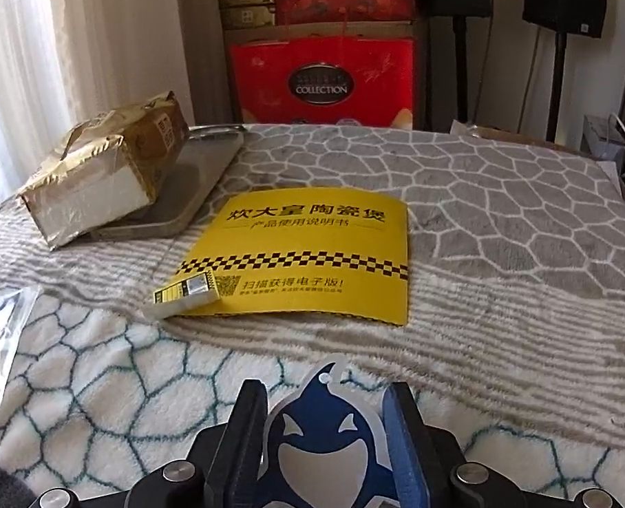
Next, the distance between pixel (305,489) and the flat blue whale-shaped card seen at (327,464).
0.4 in
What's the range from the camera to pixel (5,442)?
5.1 in
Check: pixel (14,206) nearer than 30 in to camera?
yep
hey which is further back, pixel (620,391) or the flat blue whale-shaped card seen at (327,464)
pixel (620,391)
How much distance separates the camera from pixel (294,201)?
10.4 in
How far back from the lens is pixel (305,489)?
3.9 in
